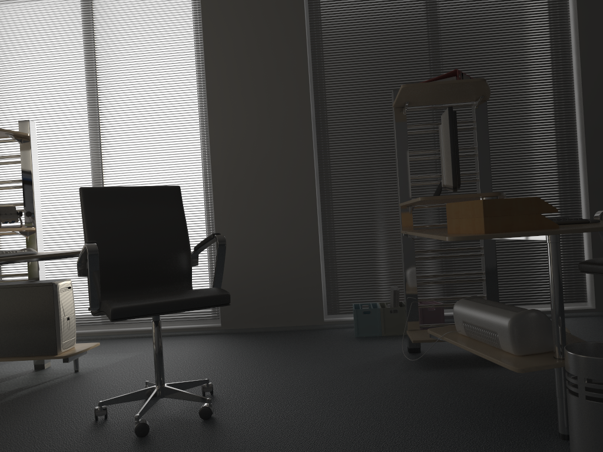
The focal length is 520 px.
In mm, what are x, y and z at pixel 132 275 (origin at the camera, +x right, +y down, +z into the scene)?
(-801, 235, 2470)

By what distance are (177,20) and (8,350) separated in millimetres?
2705

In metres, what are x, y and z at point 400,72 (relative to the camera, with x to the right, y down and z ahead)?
(0.76, -1.18, 4.00)

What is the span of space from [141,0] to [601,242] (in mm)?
3982

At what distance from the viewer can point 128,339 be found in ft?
13.3

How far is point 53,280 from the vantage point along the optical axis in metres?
3.16

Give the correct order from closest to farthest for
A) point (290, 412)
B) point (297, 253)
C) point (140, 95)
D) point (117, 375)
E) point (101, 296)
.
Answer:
point (290, 412) → point (101, 296) → point (117, 375) → point (297, 253) → point (140, 95)

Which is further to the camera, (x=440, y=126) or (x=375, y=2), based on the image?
(x=375, y=2)

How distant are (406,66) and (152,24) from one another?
203 centimetres

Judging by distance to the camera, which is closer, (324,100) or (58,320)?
(58,320)

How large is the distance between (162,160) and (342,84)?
1.58m

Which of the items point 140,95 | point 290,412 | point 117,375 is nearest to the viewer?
point 290,412

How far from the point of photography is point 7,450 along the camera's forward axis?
2.02 m

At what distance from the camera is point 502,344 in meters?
1.93

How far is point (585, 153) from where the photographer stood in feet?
12.6

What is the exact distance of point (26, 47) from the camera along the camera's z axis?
435 cm

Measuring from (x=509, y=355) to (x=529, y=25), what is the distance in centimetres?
300

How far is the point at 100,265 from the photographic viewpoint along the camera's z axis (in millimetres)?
2394

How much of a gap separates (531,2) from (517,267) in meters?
2.00

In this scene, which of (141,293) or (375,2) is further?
(375,2)

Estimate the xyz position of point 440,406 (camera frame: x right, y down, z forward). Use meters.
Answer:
(0.59, 0.76, 2.20)

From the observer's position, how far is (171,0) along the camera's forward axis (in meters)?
4.15

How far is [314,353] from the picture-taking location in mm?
3240
